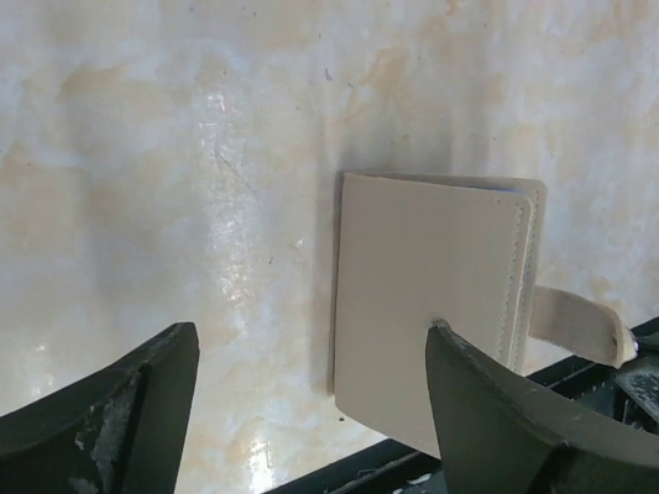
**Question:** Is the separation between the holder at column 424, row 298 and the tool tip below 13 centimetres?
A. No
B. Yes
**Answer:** B

